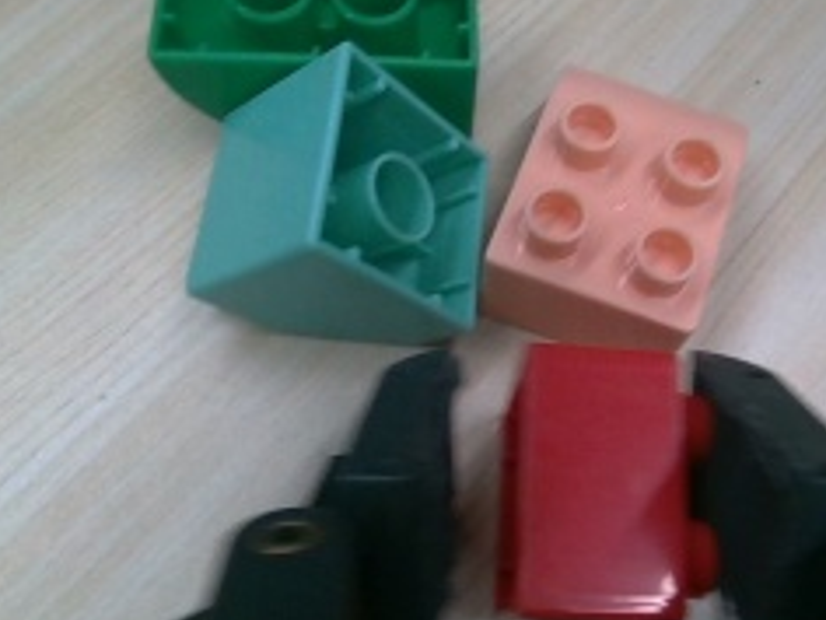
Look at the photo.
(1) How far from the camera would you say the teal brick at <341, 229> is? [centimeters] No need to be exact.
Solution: It's about 10 cm away.
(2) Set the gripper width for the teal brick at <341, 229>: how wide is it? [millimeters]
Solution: The teal brick at <341, 229>: about 40 mm.
